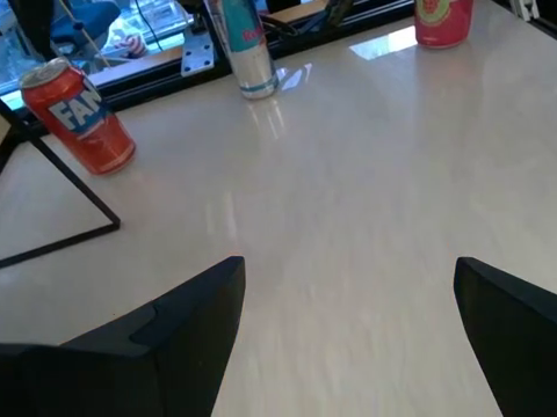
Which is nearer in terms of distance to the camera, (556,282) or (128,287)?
(556,282)

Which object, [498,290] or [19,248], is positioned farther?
[19,248]

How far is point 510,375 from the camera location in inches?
2.97

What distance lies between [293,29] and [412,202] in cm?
35.9

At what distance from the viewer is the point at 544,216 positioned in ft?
0.882

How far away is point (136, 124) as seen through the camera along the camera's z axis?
527 mm

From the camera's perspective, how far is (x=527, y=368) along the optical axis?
70 mm

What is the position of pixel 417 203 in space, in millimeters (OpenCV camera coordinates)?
(117, -4, 310)

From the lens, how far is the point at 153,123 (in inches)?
20.37

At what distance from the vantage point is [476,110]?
364 mm

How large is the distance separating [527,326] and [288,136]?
1.201 feet

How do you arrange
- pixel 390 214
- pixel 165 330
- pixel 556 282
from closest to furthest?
1. pixel 165 330
2. pixel 556 282
3. pixel 390 214

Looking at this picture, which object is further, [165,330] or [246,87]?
[246,87]

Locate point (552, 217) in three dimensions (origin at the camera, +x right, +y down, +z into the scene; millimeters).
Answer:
(206, 6, 266)

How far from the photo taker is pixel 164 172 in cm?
43.7

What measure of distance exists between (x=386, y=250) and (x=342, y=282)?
4.3cm

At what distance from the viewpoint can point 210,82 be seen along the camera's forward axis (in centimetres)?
55.2

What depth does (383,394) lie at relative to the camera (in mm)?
223

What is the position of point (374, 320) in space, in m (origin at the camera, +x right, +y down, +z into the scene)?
(0.066, 0.078, 0.255)

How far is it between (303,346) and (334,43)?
1.432 ft

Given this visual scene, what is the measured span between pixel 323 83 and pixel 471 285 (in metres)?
0.418

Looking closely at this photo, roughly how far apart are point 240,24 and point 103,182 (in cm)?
24.1

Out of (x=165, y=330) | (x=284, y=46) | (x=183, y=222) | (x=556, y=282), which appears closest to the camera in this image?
(x=165, y=330)
